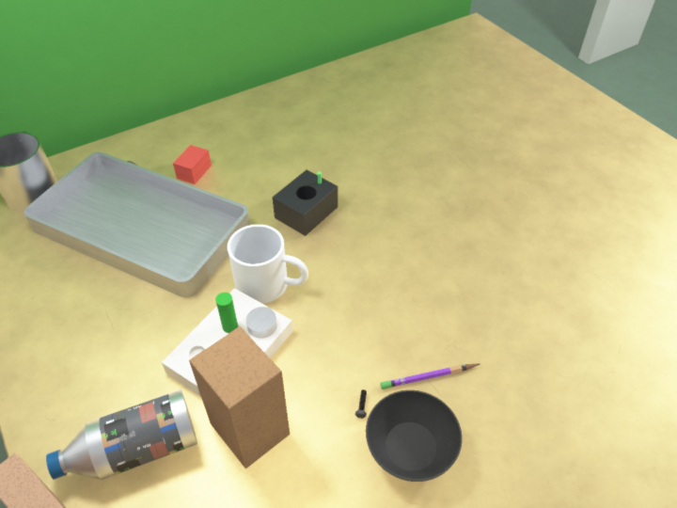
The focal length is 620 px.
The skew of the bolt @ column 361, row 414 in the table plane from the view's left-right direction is 82 degrees.
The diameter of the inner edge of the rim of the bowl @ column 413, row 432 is 11 centimeters.
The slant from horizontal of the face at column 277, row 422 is 90 degrees.
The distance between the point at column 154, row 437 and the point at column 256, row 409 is 13 centimeters.
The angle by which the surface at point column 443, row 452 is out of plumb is 44 degrees.
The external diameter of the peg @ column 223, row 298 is 2 centimeters.
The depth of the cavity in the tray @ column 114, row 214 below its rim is 3 centimeters.
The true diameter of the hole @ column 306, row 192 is 3 centimeters.
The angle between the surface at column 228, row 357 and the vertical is 90 degrees.
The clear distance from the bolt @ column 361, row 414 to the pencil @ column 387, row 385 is 2 centimeters.
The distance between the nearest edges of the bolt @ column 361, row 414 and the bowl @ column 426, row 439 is 2 centimeters.
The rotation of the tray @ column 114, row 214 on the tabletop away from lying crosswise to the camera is 27 degrees.
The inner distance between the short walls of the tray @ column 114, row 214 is 31 centimeters.
